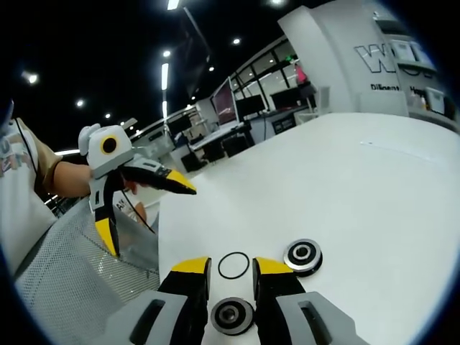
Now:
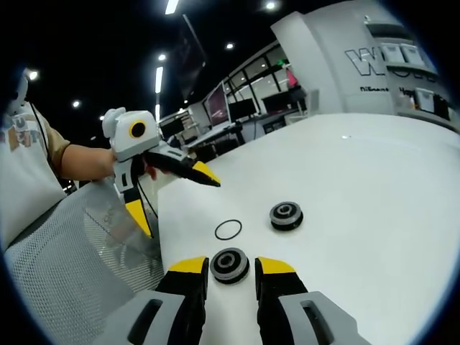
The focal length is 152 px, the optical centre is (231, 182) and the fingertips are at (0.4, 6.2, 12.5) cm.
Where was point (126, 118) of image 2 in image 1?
[98, 135]
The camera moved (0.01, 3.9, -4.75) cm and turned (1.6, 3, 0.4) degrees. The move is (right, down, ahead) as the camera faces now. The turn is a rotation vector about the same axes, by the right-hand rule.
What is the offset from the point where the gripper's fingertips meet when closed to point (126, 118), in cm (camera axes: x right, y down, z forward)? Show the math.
In image 1: (98, 135)
Lens distortion: too large to triangulate
Depth: about 15.7 cm
Right of the camera: about -14.2 cm
Down from the camera: about -8.7 cm
Offset = (right, down, depth) - fingertips = (-14.2, -8.7, 15.7) - (0.4, 6.2, 12.5) = (-14.6, -14.9, 3.2) cm
Would closing now pinch that exact spot? no
